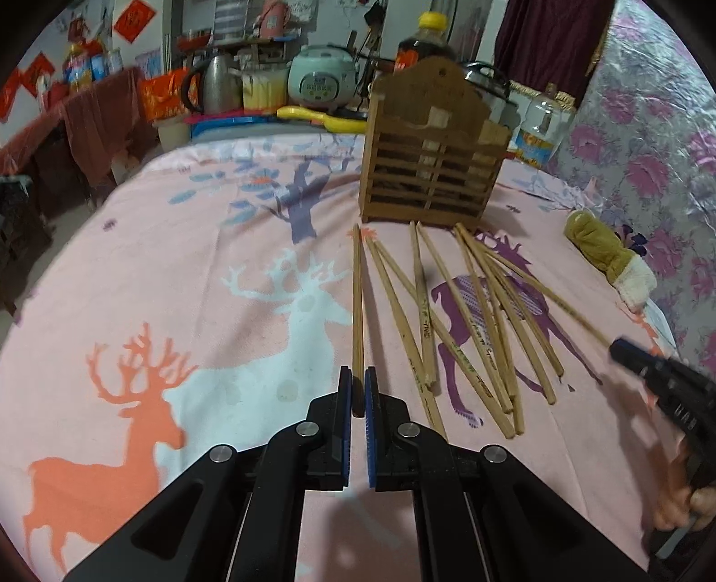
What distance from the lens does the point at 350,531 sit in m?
0.102

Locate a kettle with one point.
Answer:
(217, 83)

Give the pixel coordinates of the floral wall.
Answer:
(651, 146)

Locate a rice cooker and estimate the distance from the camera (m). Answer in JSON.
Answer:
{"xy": [323, 79], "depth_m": 0.639}

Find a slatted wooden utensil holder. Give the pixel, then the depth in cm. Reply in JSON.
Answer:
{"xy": [430, 174], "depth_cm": 26.4}

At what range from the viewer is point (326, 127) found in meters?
0.575

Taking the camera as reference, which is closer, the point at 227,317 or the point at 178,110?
the point at 227,317

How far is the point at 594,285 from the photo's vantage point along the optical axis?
29.1cm

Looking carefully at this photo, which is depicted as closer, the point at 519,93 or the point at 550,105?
the point at 550,105

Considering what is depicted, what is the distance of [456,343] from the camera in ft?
0.627

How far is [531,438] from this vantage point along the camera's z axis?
0.480 feet

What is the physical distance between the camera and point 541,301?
243 mm

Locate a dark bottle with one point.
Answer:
(425, 42)

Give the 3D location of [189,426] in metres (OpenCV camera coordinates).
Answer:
(-0.098, 0.077, 0.125)

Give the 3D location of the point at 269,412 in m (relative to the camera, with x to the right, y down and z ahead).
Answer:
(-0.051, 0.069, 0.143)

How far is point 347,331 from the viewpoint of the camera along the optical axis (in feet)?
0.627

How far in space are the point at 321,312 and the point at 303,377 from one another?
53mm

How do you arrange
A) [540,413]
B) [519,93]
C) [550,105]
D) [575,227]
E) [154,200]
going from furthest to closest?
[519,93], [550,105], [575,227], [154,200], [540,413]

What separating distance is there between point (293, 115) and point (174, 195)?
1.479ft

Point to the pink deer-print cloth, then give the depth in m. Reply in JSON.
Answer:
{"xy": [199, 291], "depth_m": 0.196}

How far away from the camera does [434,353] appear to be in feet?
0.617

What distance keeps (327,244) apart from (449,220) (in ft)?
0.481

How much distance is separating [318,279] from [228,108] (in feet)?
2.878
